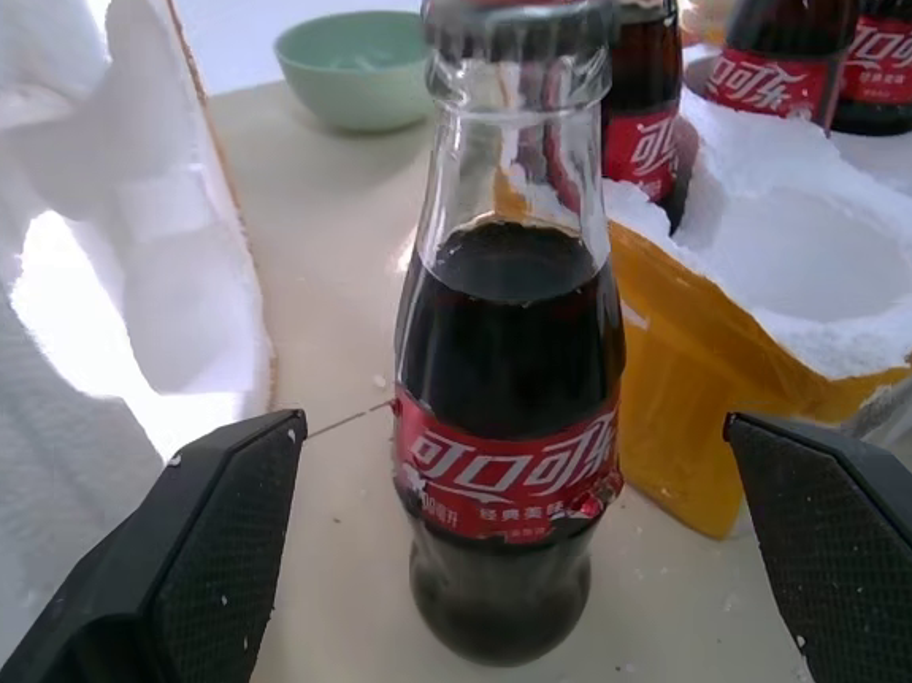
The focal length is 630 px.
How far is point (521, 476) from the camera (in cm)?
13.5
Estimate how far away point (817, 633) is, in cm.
7.8
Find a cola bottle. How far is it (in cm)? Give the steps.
Pixel: (509, 428)
Endpoints: (395, 331), (624, 331)
Size in the image = 624 − 395 = 229 px
Actual size ≈ 4.8 cm
Distance from the camera = focal length × actual size / size in the image = 630 × 4.8 / 229 = 13.2 cm
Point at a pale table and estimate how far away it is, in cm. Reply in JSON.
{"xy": [333, 634], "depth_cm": 20.2}
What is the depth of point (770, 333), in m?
0.147
